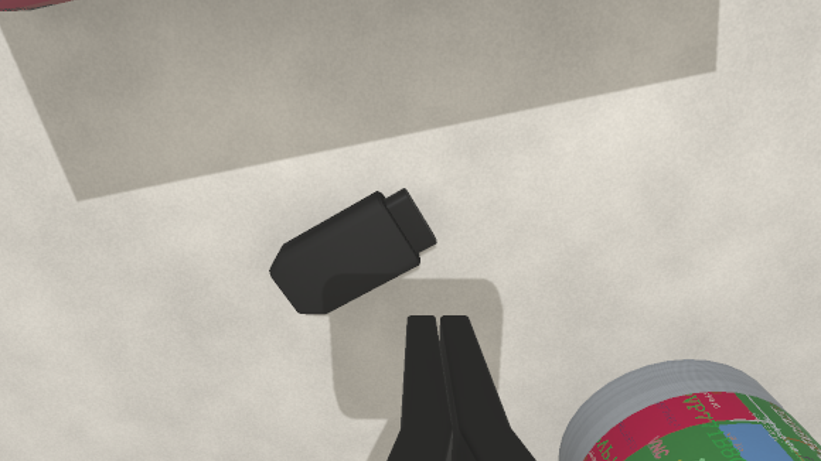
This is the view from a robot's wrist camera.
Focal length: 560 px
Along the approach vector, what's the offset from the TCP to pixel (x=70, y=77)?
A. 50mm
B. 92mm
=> A
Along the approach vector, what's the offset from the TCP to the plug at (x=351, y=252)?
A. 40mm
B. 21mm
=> A
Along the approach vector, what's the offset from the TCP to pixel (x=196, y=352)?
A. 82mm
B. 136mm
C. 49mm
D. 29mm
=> C
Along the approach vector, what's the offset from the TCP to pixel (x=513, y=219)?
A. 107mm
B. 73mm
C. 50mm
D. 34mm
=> C
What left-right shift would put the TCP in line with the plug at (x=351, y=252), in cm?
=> 1.8cm to the left
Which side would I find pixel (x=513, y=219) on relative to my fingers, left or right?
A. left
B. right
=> B
